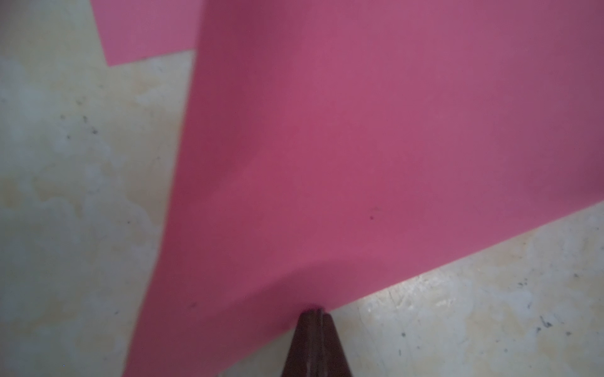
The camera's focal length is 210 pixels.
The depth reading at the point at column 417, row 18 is 9.2 centimeters.
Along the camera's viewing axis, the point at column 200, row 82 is 8.8 centimeters out.
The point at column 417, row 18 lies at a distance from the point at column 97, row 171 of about 14.8 centimeters.
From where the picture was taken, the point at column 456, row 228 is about 9.6 centimeters away.
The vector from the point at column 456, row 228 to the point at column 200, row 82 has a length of 12.7 centimeters.
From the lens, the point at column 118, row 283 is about 8.7 centimeters away.
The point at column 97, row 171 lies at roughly 8.6 centimeters from the camera.
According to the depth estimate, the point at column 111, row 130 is 8.6 centimeters from the camera.
